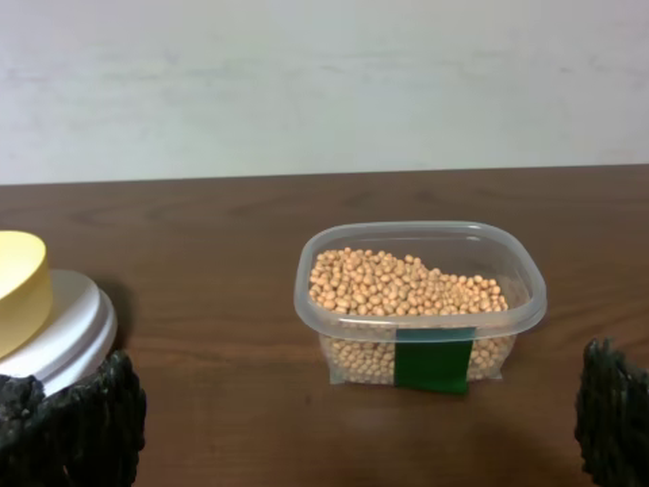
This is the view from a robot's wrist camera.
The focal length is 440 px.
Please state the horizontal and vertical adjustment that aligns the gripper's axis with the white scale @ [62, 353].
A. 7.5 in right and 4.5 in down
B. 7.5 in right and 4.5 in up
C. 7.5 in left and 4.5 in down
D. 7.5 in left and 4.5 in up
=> C. 7.5 in left and 4.5 in down
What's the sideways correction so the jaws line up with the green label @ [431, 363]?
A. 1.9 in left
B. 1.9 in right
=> B. 1.9 in right
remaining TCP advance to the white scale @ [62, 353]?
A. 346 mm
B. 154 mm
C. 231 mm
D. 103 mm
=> B. 154 mm
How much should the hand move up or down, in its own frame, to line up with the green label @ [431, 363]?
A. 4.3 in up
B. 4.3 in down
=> B. 4.3 in down
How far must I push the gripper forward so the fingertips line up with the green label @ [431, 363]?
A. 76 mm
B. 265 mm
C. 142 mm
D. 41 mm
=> C. 142 mm
